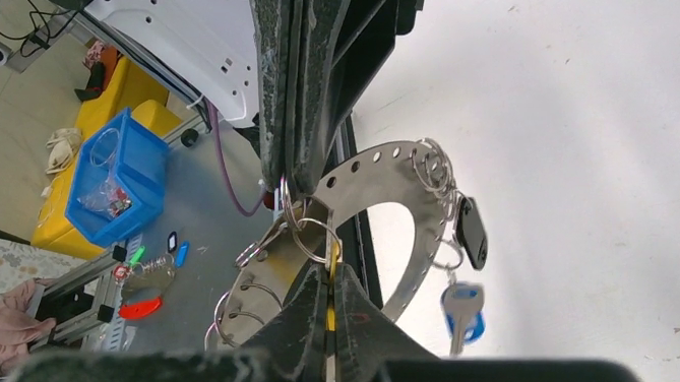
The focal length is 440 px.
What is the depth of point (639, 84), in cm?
42.6
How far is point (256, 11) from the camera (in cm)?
11.7
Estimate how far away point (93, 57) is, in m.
3.25
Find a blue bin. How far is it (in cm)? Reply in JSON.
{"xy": [124, 153], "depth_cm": 82.3}
